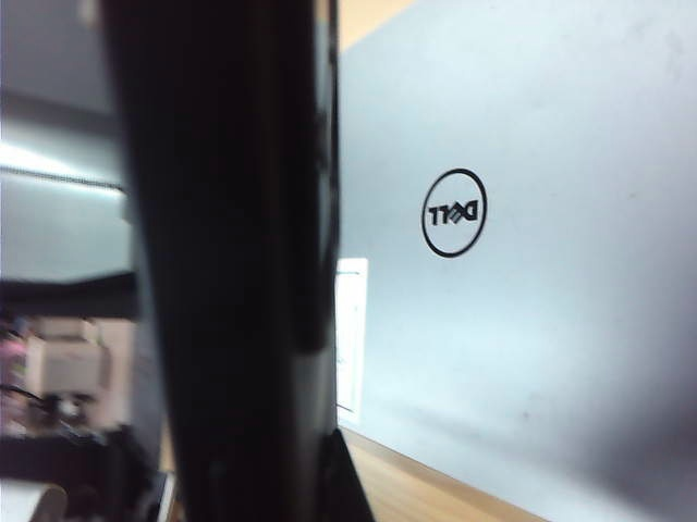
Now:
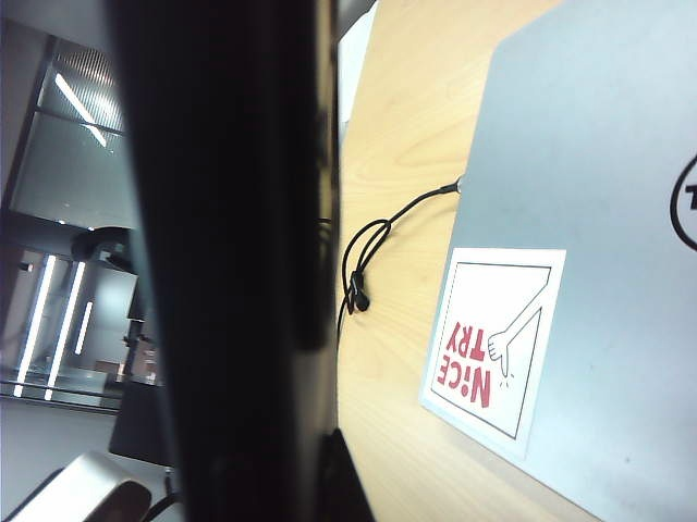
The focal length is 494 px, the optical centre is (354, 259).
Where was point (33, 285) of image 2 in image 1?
out of view
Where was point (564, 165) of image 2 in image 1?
[359, 192]
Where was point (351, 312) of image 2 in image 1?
hidden
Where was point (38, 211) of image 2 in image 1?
out of view
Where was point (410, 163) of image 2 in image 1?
hidden
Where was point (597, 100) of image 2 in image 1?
[373, 141]
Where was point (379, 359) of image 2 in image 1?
hidden
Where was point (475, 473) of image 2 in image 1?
hidden
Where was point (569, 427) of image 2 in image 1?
[385, 394]
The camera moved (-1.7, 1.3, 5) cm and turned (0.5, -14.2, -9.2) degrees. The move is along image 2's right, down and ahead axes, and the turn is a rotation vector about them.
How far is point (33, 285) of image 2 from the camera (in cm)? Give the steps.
Match in image 1: out of view, so can't triangulate
Depth by eye ≈ 423.5 cm
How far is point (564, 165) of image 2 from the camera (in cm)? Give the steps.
Match in image 1: (359, 192)
Lens distortion: small
Without the rotation = (359, 192) rotated by (-0.5, 14.2, 9.2) degrees = (495, 206)
Parallax in x = 495 - 564 = -69 px
Pixels from centre = 495 - 354 = 141 px
Depth = (focal length · move right - pixels from centre · move ahead) / parallax = (494 · (-1.7) - 141 · 5) / (-69) = (-839.8 - 705) / (-69) = -1544.8 / (-69) = 22.4 cm
